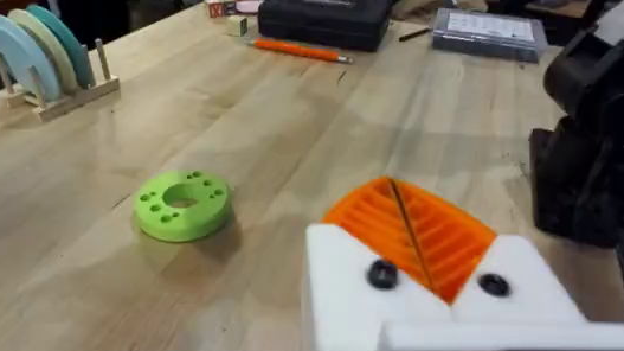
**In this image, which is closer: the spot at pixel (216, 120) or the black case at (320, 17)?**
Closer: the spot at pixel (216, 120)

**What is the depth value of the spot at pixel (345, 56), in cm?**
Roughly 76.0cm.

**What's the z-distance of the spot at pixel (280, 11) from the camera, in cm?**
Close to 77.9cm.

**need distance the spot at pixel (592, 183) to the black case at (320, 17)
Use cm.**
Best guess: 52.1cm.

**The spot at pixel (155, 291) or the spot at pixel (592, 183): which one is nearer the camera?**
Should be the spot at pixel (155, 291).

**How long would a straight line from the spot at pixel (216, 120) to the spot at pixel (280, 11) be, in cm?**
My estimate is 32.5cm.

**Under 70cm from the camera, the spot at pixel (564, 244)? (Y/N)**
Y

